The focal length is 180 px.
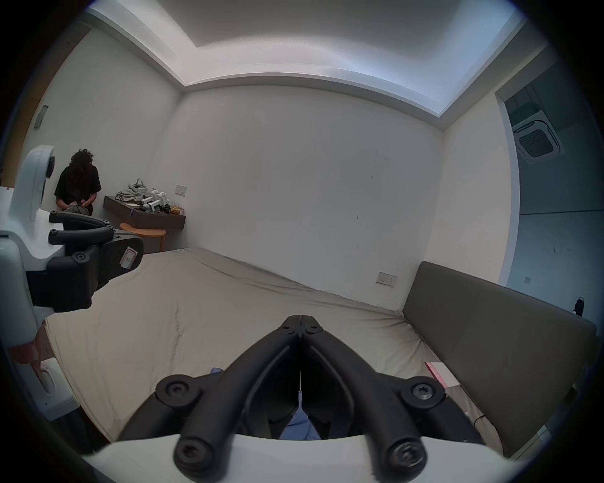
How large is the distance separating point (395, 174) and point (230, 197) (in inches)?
58.49

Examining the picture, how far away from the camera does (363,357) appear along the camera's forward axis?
67.6 cm

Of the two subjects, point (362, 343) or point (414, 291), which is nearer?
point (362, 343)

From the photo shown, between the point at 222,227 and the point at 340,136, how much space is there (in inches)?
53.06

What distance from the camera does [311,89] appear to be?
1.373 meters

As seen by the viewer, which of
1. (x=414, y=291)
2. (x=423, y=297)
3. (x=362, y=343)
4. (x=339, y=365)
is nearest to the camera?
(x=339, y=365)

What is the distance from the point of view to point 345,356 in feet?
0.214

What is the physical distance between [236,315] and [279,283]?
1.998 feet

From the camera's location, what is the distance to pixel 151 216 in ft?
3.794

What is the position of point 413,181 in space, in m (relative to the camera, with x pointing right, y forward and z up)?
(0.980, 1.313, 0.531)

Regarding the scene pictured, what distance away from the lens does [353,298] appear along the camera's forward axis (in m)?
1.425

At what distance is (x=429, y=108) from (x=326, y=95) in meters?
1.030

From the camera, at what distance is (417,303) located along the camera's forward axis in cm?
114.0

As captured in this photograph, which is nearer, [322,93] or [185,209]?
[322,93]

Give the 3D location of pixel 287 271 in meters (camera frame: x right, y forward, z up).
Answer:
(-0.124, 1.485, -0.248)

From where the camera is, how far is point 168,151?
5.280 ft

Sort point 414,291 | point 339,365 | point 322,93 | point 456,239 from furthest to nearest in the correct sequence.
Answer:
1. point 322,93
2. point 414,291
3. point 456,239
4. point 339,365

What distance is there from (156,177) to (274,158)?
1.600 m

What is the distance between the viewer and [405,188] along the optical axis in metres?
1.328

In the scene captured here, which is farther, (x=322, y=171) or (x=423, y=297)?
(x=322, y=171)

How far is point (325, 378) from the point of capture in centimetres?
6.3

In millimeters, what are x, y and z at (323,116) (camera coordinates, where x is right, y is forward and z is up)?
(195, 1378, 1158)

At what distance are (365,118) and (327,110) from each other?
35.6 centimetres
